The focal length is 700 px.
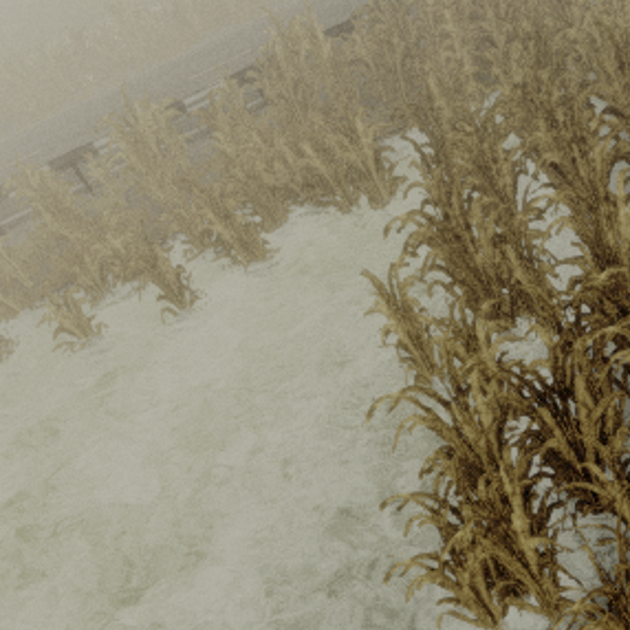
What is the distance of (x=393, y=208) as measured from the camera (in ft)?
35.0

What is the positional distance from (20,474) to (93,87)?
16409 millimetres

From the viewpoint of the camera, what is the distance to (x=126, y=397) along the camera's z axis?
10.3m

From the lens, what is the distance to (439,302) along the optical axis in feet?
28.3

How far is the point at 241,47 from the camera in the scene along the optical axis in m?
18.8

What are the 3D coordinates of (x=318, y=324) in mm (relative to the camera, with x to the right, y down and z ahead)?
(70, 151, 9574)

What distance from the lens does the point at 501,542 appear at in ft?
15.4

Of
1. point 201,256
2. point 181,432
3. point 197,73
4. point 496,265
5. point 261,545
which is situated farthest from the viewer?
point 197,73

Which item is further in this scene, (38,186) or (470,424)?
(38,186)

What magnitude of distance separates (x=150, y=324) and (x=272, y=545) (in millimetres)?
5584

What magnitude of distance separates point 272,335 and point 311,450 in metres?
2.56

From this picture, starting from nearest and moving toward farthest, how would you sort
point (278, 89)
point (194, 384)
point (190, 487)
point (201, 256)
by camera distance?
point (190, 487) < point (194, 384) < point (201, 256) < point (278, 89)

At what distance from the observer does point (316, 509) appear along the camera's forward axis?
7.03 metres

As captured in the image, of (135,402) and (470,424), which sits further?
(135,402)

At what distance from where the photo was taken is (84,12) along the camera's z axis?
3366cm

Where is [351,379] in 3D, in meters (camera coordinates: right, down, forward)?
(0.45, 0.78, 8.32)

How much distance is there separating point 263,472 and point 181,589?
146 cm

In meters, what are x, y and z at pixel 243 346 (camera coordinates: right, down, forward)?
(-0.98, 0.47, 10.06)

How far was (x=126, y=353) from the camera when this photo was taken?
1124cm

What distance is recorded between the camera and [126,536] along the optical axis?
8.11 meters

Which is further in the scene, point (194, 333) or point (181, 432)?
point (194, 333)

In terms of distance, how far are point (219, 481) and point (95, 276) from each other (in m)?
4.91

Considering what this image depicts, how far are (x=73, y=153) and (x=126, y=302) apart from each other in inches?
169
